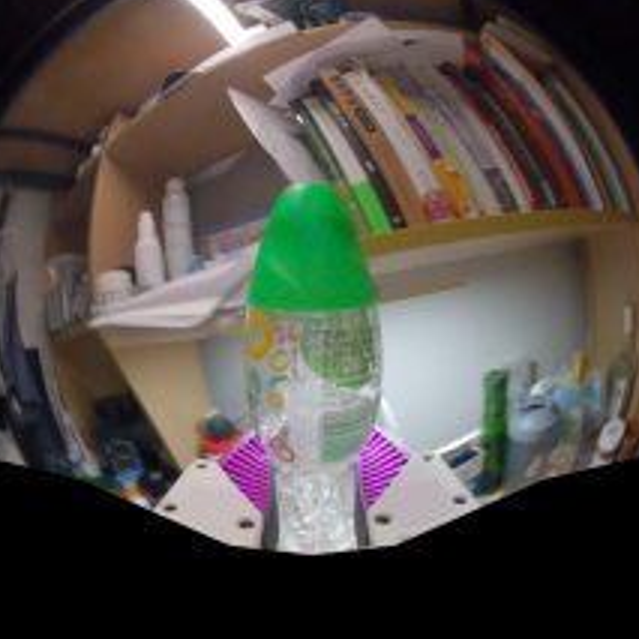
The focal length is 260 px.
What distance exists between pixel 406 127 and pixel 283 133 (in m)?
0.16

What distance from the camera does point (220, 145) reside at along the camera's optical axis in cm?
43.6

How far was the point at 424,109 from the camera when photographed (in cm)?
20.7

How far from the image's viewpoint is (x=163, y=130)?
1.034 feet

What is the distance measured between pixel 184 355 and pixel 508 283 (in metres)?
0.76

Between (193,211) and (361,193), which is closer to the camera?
(361,193)

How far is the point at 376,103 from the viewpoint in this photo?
0.21 m

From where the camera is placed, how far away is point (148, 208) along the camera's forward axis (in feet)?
1.41

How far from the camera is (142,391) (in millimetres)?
379

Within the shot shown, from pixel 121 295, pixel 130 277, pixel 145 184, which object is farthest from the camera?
pixel 145 184

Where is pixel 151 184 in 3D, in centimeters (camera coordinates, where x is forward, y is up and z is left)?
(43.4, 30.0, 37.2)

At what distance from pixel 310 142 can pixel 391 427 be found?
0.39 metres

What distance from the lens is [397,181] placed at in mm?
225

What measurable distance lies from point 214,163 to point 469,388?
2.636 feet

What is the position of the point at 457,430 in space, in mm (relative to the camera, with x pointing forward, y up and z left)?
(548, -278, -347)

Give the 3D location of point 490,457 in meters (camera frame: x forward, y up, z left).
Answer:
(0.347, -0.251, -0.313)

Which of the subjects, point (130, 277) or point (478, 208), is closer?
point (478, 208)

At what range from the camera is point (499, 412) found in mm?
345

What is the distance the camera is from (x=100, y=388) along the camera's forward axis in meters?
0.55

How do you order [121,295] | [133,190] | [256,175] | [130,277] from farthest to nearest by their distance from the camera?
[256,175] → [133,190] → [130,277] → [121,295]

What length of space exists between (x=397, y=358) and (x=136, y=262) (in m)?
0.55

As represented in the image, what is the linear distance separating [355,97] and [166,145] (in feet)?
1.28

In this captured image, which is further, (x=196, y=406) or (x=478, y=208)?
(x=196, y=406)
